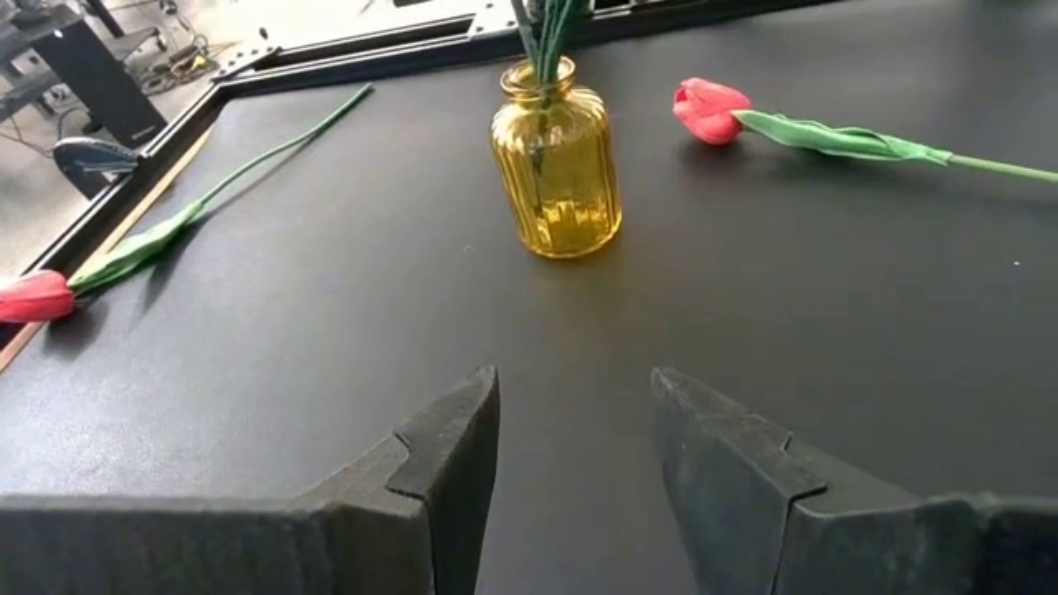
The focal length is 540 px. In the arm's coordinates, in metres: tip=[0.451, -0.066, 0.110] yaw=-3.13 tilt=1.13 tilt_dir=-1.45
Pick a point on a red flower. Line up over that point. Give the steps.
Red flower: pixel (706, 99)
Spot straight below the gripper: (634, 577)
Offset right in the picture: about 0.079 m
Offset up in the picture: about 0.250 m
Picture right, in the arm's axes = (cos(yaw), sin(yaw)) = (cos(-3.13), sin(-3.13)) = (-1.000, -0.012)
Picture up, in the arm's axes = (-sin(yaw), cos(yaw)) = (0.012, -1.000)
Move = offset right * picture right + offset up * picture up = 0.079 * (-1.000, -0.012) + 0.250 * (0.012, -1.000) = (-0.076, -0.251) m
Goal = tip + move = (0.451, -0.066) + (-0.076, -0.251) = (0.375, -0.317) m
Distance to move = sqrt((-0.076)^2 + (-0.251)^2) = 0.262 m
Already lined up (within 0.02 m)? 0.262 >= 0.02, so no
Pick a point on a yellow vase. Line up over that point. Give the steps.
Yellow vase: pixel (552, 121)
Spot straight below the gripper: (634, 577)
Offset right in the picture: about -0.008 m
Offset up in the picture: about 0.172 m
Picture right, in the arm's axes = (cos(yaw), sin(yaw)) = (cos(-3.13), sin(-3.13)) = (-1.000, -0.012)
Picture up, in the arm's axes = (-sin(yaw), cos(yaw)) = (0.012, -1.000)
Move = offset right * picture right + offset up * picture up = -0.008 * (-1.000, -0.012) + 0.172 * (0.012, -1.000) = (0.010, -0.172) m
Goal = tip + move = (0.451, -0.066) + (0.010, -0.172) = (0.461, -0.238) m
Distance to move = sqrt(0.010^2 + (-0.172)^2) = 0.172 m
Already lined up (within 0.02 m)? 0.172 >= 0.02, so no
